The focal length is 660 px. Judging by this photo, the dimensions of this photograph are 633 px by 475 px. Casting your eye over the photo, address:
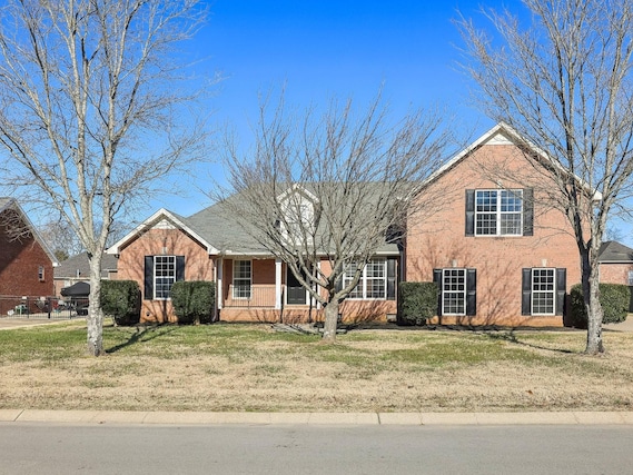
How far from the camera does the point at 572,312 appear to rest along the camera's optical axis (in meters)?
22.4

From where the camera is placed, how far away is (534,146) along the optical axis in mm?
14433

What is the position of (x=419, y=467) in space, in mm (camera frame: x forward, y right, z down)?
(6248, 984, 2190)

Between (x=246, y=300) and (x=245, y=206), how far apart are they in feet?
29.9

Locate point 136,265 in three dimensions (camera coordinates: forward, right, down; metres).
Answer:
(24.60, -6.74, 1.04)

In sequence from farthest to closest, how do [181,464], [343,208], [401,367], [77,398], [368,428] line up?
[343,208] → [401,367] → [77,398] → [368,428] → [181,464]

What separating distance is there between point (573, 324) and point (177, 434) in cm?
1825

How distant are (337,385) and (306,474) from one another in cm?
441

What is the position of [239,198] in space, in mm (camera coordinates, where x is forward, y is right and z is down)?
(17536, -2048, -1038)

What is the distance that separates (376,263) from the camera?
25072 mm

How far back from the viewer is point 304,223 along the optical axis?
17110 mm

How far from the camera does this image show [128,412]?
28.3ft

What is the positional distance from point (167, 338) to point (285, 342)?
134 inches

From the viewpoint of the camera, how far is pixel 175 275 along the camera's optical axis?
24.3 metres

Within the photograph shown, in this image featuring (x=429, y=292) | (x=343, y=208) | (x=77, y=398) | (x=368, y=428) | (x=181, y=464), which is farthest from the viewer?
(x=429, y=292)

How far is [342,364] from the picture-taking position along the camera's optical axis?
12850mm

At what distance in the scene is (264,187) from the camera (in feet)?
54.2

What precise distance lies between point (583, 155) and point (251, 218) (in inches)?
316

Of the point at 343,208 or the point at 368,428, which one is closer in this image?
the point at 368,428

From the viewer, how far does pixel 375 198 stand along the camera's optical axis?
17.7 metres

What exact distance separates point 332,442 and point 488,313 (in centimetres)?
1709

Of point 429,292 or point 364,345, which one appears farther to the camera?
point 429,292
